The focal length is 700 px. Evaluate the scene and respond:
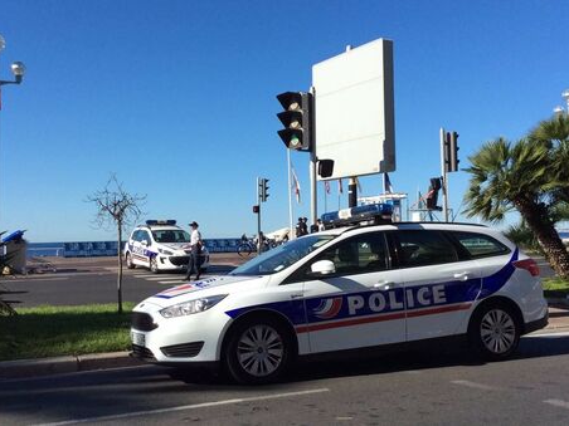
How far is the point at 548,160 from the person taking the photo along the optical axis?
586 inches

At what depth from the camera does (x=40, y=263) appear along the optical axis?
30049mm

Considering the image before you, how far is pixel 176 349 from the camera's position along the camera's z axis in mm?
6877

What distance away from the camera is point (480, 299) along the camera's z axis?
26.9 ft

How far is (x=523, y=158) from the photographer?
566 inches

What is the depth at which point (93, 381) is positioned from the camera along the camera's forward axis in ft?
24.8

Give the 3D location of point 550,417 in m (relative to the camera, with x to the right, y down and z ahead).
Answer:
(2.15, 1.66, 5.76)

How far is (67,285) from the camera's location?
19.8 m

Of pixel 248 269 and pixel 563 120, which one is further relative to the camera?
pixel 563 120

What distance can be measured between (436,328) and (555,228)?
8543 mm

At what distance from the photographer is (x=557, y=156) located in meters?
15.1

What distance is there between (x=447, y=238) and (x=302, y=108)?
17.4 ft

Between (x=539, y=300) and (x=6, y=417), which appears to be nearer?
(x=6, y=417)

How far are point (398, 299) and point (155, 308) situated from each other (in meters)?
2.65

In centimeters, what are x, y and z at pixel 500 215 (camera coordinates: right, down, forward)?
(461, 5, 1515)

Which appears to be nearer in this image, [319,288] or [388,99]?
[319,288]

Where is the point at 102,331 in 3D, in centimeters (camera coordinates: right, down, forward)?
(-255, 166, 967)

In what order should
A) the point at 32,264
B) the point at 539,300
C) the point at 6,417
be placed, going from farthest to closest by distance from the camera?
the point at 32,264 > the point at 539,300 > the point at 6,417

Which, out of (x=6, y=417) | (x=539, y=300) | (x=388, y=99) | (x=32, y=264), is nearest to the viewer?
(x=6, y=417)

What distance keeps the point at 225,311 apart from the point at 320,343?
3.65ft

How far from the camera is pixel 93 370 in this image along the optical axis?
8249 millimetres

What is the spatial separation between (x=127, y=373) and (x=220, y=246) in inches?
1733

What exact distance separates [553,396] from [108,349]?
5.14m
